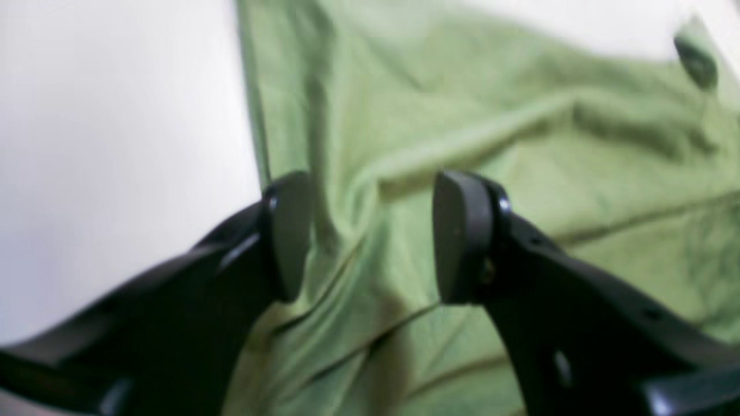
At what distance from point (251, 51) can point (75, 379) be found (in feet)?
0.621

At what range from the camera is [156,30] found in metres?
0.168

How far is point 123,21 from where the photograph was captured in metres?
0.163

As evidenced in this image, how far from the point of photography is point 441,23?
0.744 feet

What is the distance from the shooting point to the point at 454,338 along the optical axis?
0.175 meters

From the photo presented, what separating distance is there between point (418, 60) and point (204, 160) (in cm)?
15.3

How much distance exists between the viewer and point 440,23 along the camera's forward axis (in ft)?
0.743

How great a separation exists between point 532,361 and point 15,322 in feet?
0.654

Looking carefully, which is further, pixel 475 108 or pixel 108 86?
pixel 475 108

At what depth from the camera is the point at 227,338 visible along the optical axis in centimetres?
7.5

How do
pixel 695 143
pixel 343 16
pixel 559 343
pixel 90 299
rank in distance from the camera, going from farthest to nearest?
1. pixel 695 143
2. pixel 343 16
3. pixel 90 299
4. pixel 559 343

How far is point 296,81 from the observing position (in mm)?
189

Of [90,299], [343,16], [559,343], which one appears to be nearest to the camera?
[559,343]

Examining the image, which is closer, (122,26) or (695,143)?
(122,26)

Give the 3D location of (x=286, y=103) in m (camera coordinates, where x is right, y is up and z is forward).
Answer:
(-0.053, 0.063, 0.184)

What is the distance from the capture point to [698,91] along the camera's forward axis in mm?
303

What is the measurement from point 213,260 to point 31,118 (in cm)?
15.7

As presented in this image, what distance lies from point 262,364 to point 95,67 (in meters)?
0.171

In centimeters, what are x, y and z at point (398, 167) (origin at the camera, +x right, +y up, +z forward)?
(1.4, 2.7, 19.3)

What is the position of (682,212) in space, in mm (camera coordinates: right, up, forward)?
(255, -1, 258)

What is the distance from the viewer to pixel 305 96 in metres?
0.188

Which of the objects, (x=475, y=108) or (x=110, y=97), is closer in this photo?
(x=110, y=97)

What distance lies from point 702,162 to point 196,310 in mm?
404
